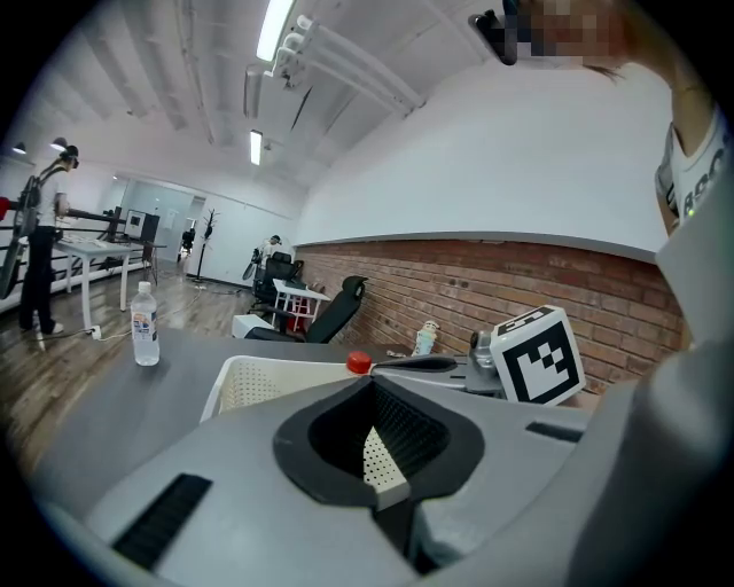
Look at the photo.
Tell me the distance from the viewpoint to the cap @ (359,362).
1) 0.11m 2) 0.21m 3) 0.05m 4) 0.42m

2

Estimate the true distance between the cap @ (359,362) and the point at (396,200).
1) 1.24m 2) 0.77m

1

what is the distance from camera to the point at (322,141) minus the distance to the point at (414,317)
1) 1.36m 2) 0.72m

1

